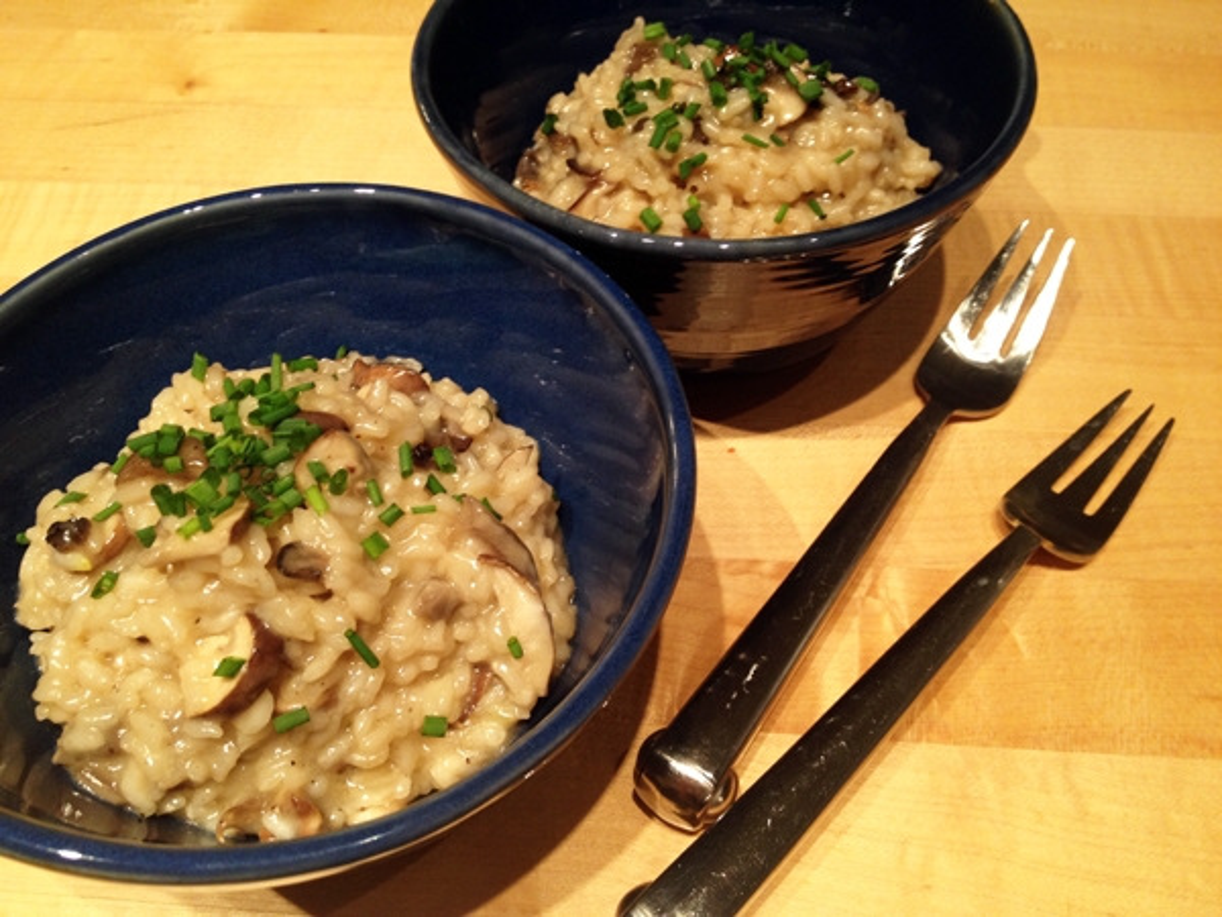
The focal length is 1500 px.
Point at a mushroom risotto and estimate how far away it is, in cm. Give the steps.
Position in the image: (298, 598)
Opposite edges: (37, 687), (554, 512)
Span in the image = sqrt((554 - 37)**2 + (687 - 512)**2) = 546 px
Actual span ~ 11.8 cm
Depth = focal length * actual span / span in the image = 1500 * 11.8 / 546 = 32.4 cm
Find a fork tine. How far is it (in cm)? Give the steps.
Position in the image: (1041, 310)
Opposite edges: (1017, 359), (1072, 239)
Span in the image = sqrt((1072 - 1017)**2 + (359 - 239)**2) = 132 px
Actual span ~ 3.9 cm
Depth = focal length * actual span / span in the image = 1500 * 3.9 / 132 = 44.3 cm
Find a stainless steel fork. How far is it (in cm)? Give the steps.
Position in the image: (836, 553)
Opposite edges: (656, 814), (1068, 243)
Span in the image = sqrt((1068 - 656)**2 + (814 - 243)**2) = 704 px
Actual span ~ 16.9 cm
Depth = focal length * actual span / span in the image = 1500 * 16.9 / 704 = 36.0 cm
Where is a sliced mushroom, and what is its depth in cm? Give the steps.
Position in the image: (520, 632)
Opposite edges: (504, 561), (532, 704)
Span in the image = sqrt((532 - 504)**2 + (704 - 561)**2) = 146 px
Actual span ~ 3.2 cm
Depth = focal length * actual span / span in the image = 1500 * 3.2 / 146 = 32.9 cm
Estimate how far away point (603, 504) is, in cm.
36.1
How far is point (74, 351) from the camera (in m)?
0.361
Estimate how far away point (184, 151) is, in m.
0.519
